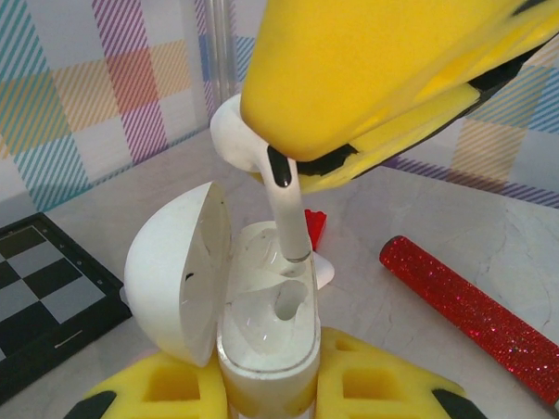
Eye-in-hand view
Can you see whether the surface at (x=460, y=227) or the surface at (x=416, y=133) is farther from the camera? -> I'd go with the surface at (x=460, y=227).
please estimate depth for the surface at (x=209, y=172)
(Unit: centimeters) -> Around 58.9 centimetres.
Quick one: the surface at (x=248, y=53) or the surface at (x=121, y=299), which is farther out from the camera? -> It would be the surface at (x=248, y=53).
